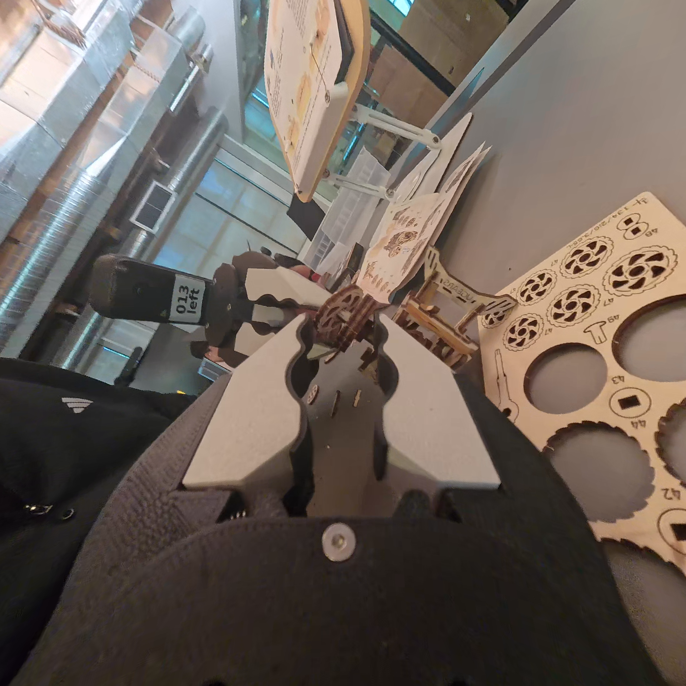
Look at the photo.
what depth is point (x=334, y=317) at About 14 cm.
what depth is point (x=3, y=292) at About 257 cm.
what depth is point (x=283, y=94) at About 50 cm.
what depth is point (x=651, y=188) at About 13 cm.
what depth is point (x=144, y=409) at About 34 cm.
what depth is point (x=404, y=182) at About 58 cm.
